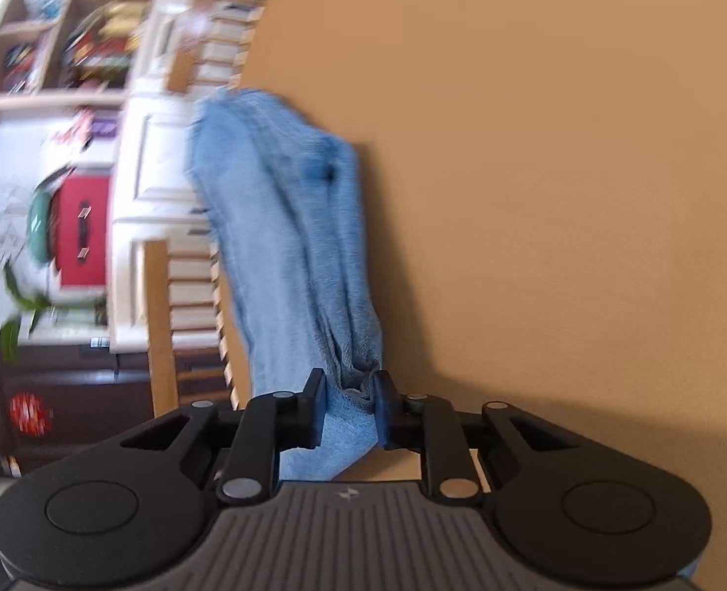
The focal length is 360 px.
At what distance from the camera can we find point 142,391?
1.613 m

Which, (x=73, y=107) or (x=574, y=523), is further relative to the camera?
(x=73, y=107)

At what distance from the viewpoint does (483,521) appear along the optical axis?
1.96 inches

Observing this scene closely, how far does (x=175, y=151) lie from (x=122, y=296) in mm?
528

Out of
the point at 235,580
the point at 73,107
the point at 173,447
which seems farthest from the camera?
the point at 73,107

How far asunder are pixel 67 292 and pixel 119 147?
556mm

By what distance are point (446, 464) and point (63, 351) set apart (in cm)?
192.1

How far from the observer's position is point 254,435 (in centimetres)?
7.5

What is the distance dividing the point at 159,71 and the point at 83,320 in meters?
0.964

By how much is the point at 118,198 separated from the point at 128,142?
0.647 feet

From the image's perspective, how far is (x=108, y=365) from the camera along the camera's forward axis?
1.461 m

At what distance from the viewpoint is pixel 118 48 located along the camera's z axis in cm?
93.9

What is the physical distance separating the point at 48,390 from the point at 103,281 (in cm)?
93.7

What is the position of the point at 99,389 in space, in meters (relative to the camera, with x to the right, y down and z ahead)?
(-1.363, 0.486, 1.479)

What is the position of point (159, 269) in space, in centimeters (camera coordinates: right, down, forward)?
(-44.8, -5.8, 71.3)

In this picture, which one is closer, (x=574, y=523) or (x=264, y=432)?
(x=574, y=523)

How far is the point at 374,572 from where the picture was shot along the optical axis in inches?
1.60

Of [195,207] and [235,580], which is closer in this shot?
[235,580]

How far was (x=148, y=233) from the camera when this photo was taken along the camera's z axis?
105.9 cm

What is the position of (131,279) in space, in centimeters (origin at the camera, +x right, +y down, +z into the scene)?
(-78.0, -5.8, 105.1)

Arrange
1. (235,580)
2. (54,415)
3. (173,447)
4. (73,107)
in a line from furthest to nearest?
(54,415) > (73,107) > (173,447) > (235,580)

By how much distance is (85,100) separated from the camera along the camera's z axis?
2.896 feet

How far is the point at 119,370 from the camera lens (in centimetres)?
149.8
